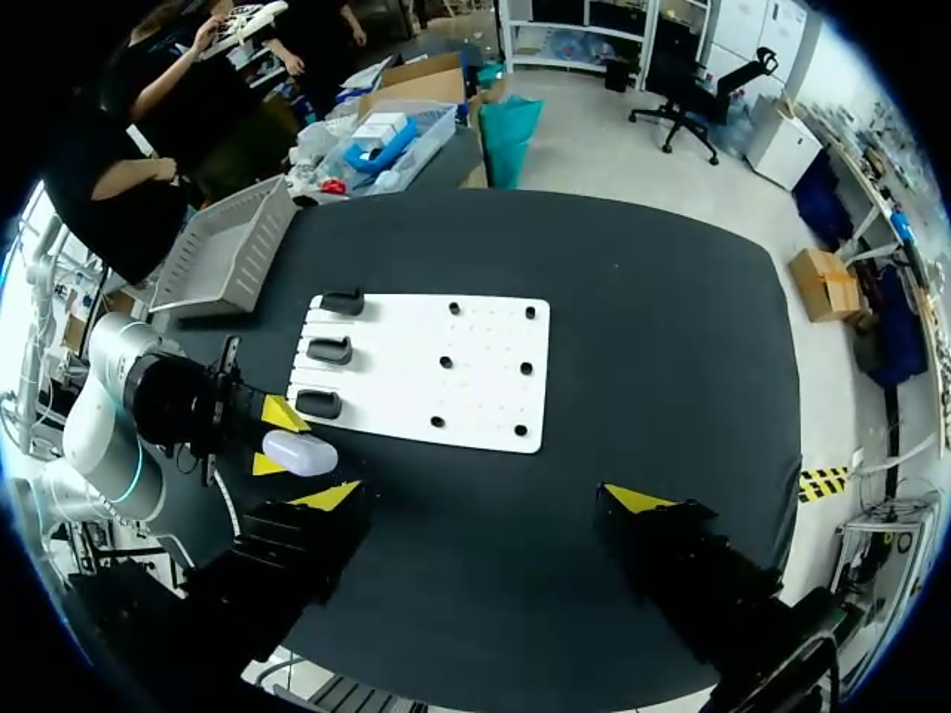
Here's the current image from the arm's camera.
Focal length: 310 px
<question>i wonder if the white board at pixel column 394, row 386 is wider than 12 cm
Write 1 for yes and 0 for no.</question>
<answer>1</answer>
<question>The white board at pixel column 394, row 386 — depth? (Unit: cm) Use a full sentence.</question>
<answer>From the viewpoint of this photo, the white board at pixel column 394, row 386 is 31.9 cm away.</answer>
